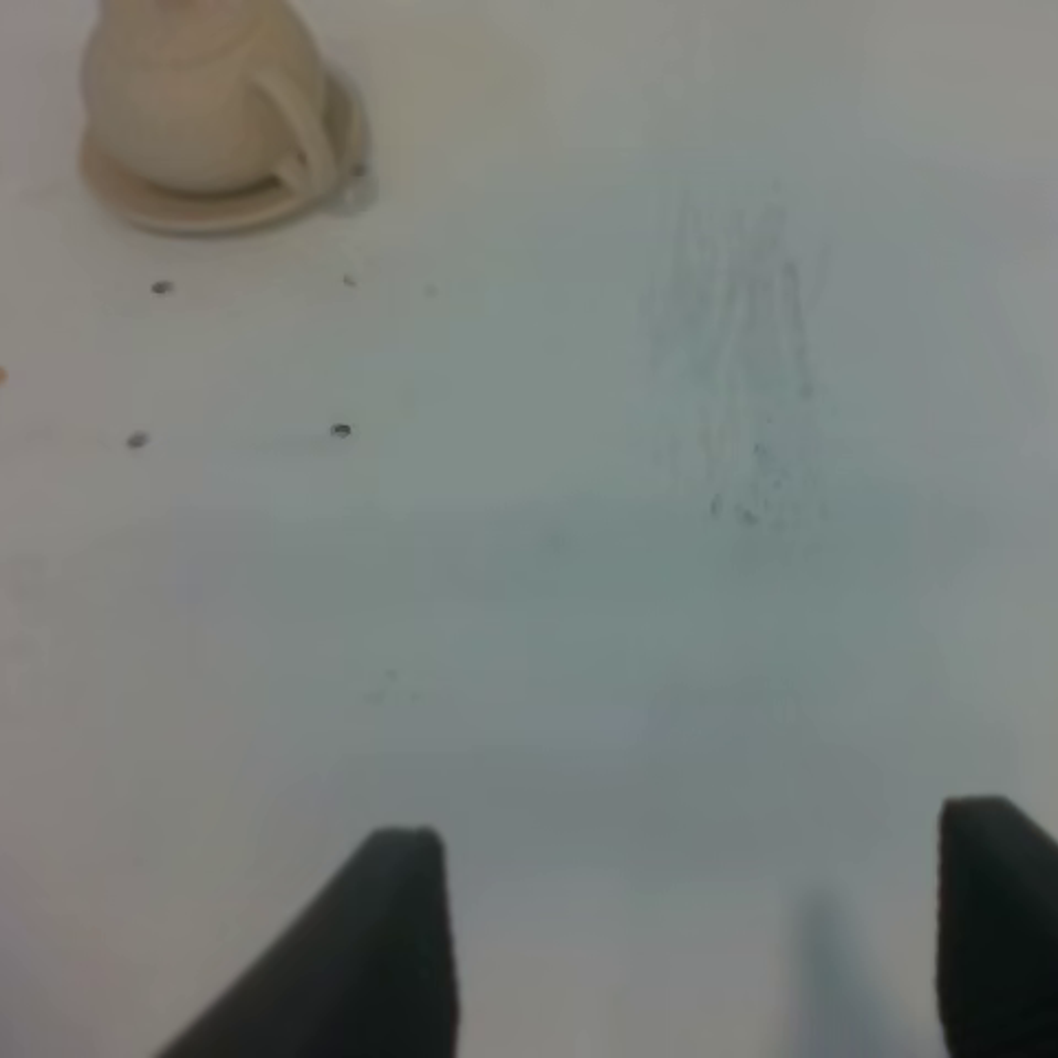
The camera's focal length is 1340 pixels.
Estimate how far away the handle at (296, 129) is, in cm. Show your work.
Physical size ≈ 4.7 cm
Endpoints: (282, 69), (312, 196)
Size in pixels = √((312 - 282)² + (196 - 69)²) = 130 px
Distance = focal length × physical size / size in pixels = 1340 × 4.7 / 130 = 48.4 cm
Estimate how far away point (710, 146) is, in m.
0.54
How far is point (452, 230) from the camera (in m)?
0.52
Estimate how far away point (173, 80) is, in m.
0.47
